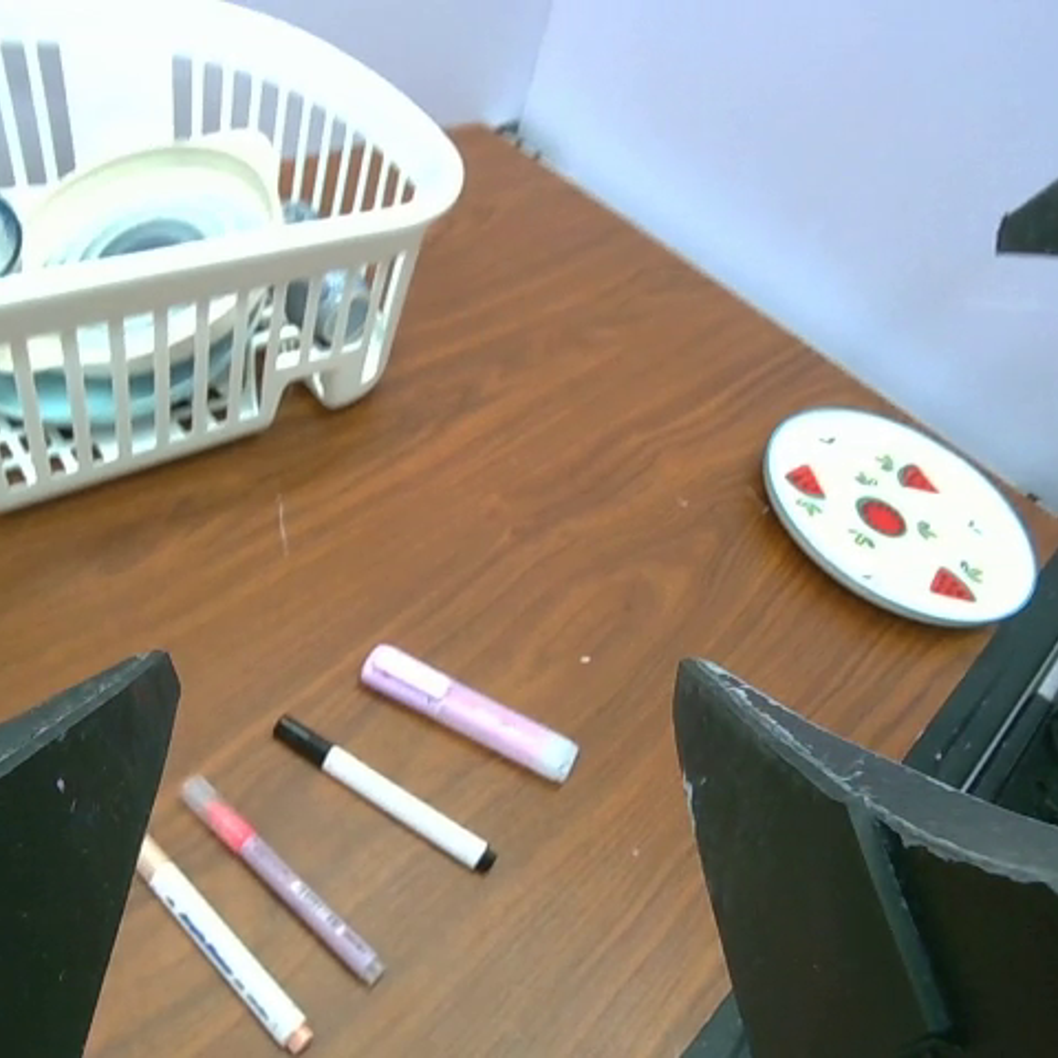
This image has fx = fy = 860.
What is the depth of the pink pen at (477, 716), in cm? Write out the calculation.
Actual size ≈ 11.8 cm
Edges: (367, 659), (572, 766)
Size in pixels = sqrt((572 - 367)^2 + (766 - 659)^2) = 231 px
Depth = focal length * actual size / size in pixels = 860 * 11.8 / 231 = 43.9 cm
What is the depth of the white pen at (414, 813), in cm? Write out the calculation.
Actual size ≈ 12.3 cm
Edges: (276, 724), (492, 864)
Size in pixels = sqrt((492 - 276)^2 + (864 - 724)^2) = 257 px
Depth = focal length * actual size / size in pixels = 860 * 12.3 / 257 = 41.2 cm
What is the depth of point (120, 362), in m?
0.419
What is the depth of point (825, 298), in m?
0.820
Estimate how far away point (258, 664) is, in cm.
44.4
